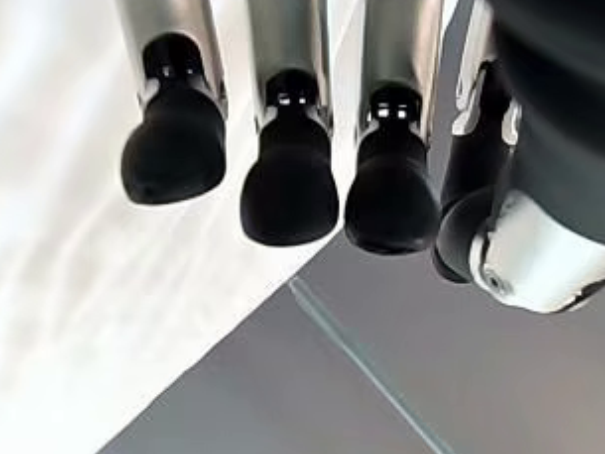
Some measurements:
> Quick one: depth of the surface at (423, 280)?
The surface at (423, 280) sits 1406 mm from the camera.
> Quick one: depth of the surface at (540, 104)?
The surface at (540, 104) sits 74 mm from the camera.
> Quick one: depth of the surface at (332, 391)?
The surface at (332, 391) sits 1432 mm from the camera.
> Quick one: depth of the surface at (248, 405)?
The surface at (248, 405) sits 1453 mm from the camera.
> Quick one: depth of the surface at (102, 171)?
The surface at (102, 171) sits 293 mm from the camera.
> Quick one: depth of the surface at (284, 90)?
The surface at (284, 90) sits 149 mm from the camera.
